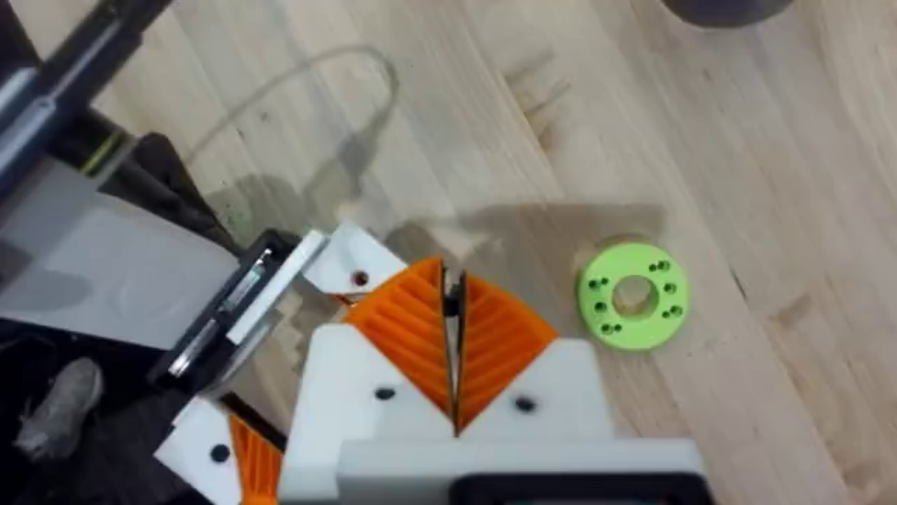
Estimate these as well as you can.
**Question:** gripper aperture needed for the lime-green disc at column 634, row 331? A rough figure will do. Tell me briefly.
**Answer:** Just about 87mm.

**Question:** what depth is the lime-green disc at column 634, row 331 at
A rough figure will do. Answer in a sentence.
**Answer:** It's roughly 419mm from the lens.

